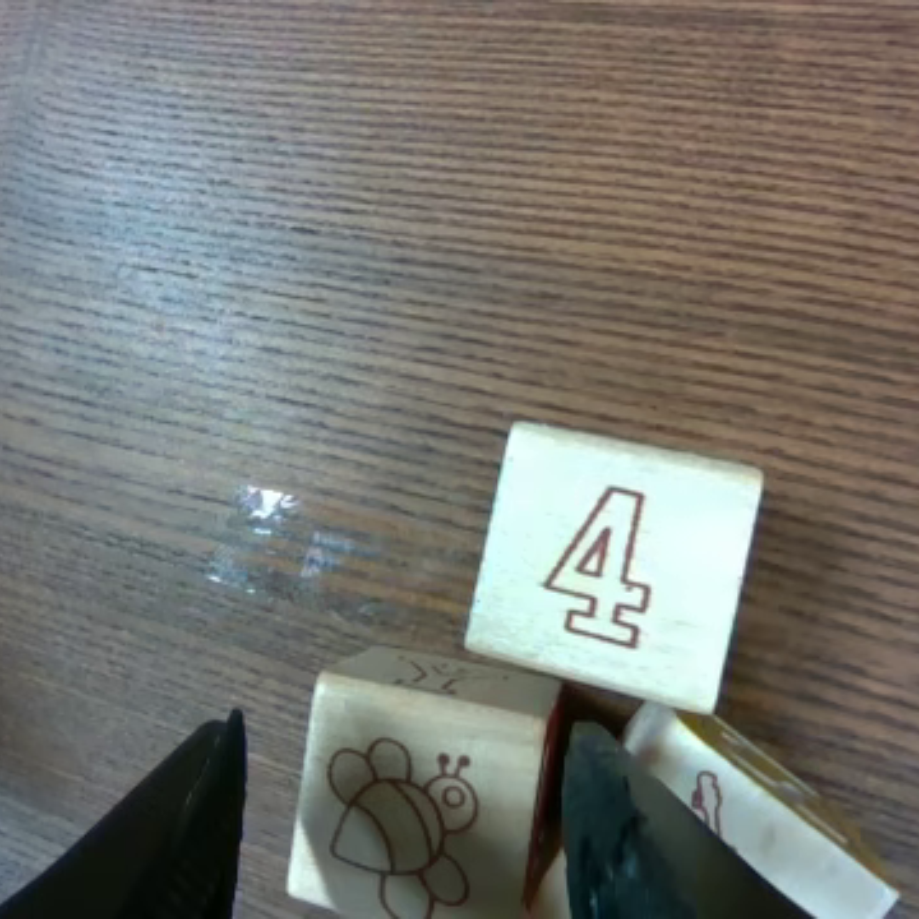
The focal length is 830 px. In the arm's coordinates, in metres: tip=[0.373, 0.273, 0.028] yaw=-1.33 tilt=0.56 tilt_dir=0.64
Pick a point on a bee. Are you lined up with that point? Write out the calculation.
Bee: at (399, 769)
Where the gripper would land: (417, 743)
Gap right in the image ~ -0.003 m
Gap up in the image ~ -0.003 m
Image right, in the arm's axes = (cos(yaw), sin(yaw)) = (cos(-1.33), sin(-1.33)) = (0.238, -0.971)
Image up, in the arm's axes = (-sin(yaw), cos(yaw)) = (0.971, 0.238)
Move = gap right * image right + gap up * image up = -0.003 * (0.238, -0.971) + (-0.003) * (0.971, 0.238) = (-0.004, 0.002) m
Target = tip + move = (0.373, 0.273) + (-0.004, 0.002) = (0.369, 0.275) m
Length of the move = sqrt((-0.004)**2 + 0.002**2) = 0.004 m
Lined up (within 0.02 m)? 0.004 < 0.02, so yes
